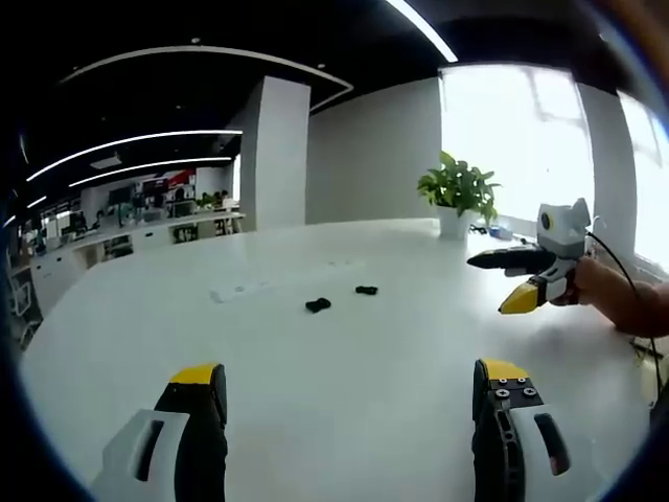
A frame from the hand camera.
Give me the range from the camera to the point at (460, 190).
74.6cm
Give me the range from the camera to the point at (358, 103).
252.2cm
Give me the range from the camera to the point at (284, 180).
244.8cm
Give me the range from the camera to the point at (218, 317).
24.4cm
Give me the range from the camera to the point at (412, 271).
43.6cm
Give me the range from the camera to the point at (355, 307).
28.9cm
